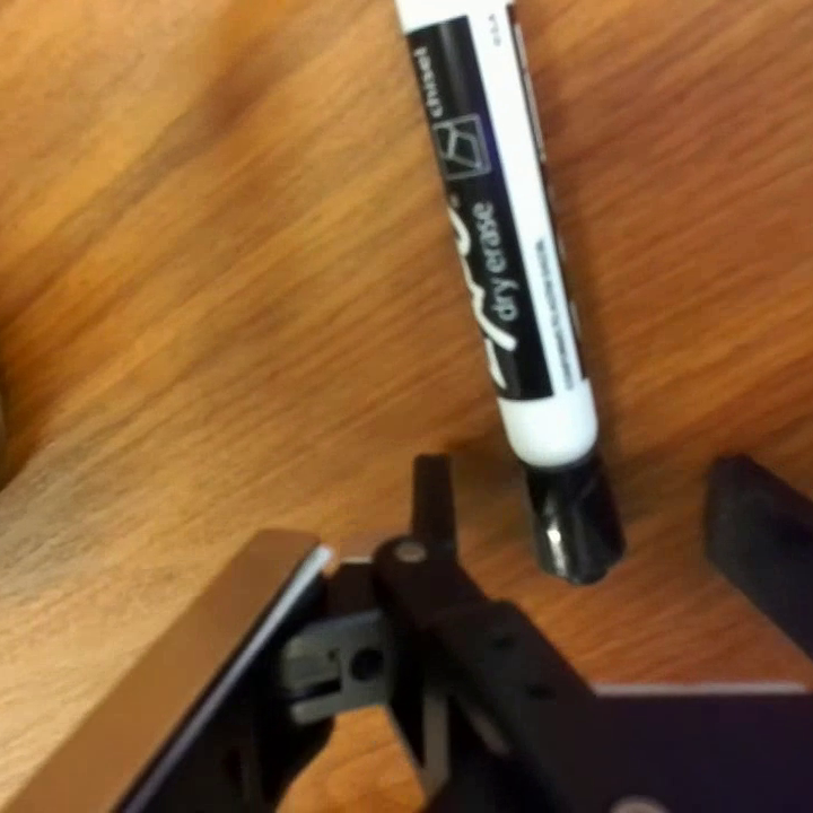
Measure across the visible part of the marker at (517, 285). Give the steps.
Physical size: about 1.7 cm
Opposite edges: (470, 297), (562, 274)
Size in pixels = sqrt((562 - 470)^2 + (297 - 274)^2) = 95 px
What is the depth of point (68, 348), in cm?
19.2
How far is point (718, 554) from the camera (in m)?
0.17
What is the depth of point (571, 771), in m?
0.07
